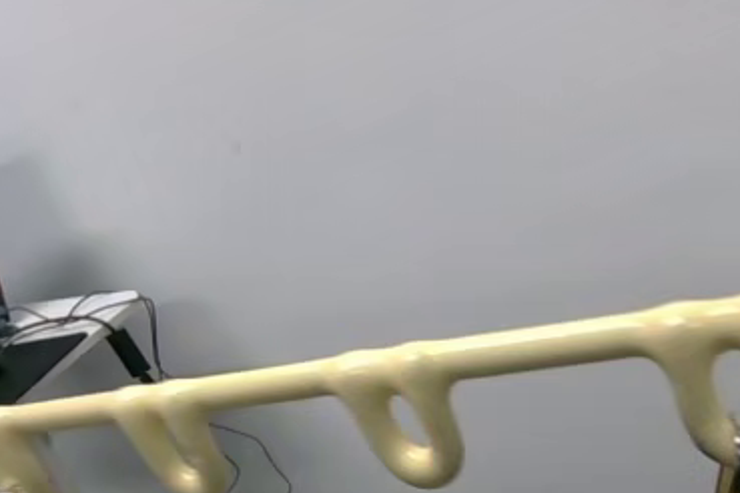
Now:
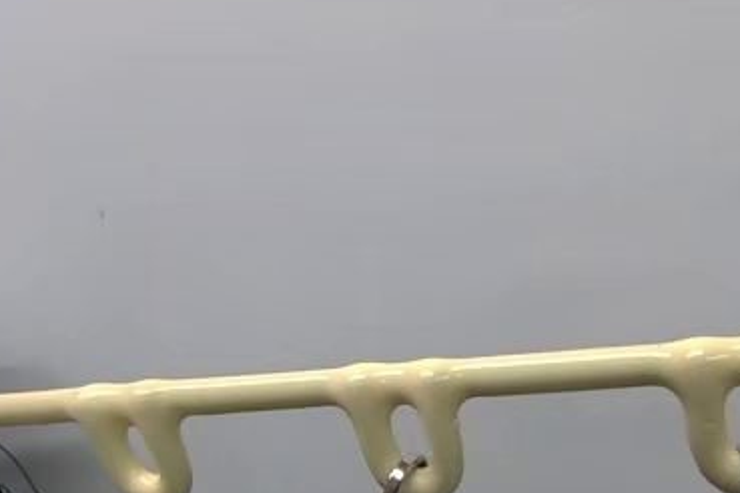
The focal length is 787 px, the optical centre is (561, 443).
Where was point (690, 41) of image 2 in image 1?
out of view
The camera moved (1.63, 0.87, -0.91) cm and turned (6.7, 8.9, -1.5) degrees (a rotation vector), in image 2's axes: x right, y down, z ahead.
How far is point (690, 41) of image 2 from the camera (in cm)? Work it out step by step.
Match in image 1: out of view, so can't triangulate
Depth by eye ≈ 68.8 cm
